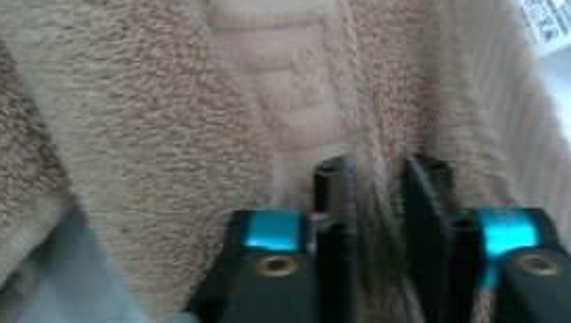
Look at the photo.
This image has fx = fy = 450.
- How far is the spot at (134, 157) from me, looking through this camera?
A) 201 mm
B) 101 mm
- B
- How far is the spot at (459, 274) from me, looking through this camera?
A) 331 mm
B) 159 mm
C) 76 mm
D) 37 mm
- C
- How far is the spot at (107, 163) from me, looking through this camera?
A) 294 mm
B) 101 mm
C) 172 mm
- B
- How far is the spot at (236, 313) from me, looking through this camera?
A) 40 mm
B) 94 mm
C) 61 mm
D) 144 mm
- C
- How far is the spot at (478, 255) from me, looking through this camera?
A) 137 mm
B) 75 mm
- B
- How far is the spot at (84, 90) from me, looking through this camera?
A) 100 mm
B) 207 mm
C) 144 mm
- A
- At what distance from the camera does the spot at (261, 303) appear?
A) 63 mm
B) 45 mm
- A
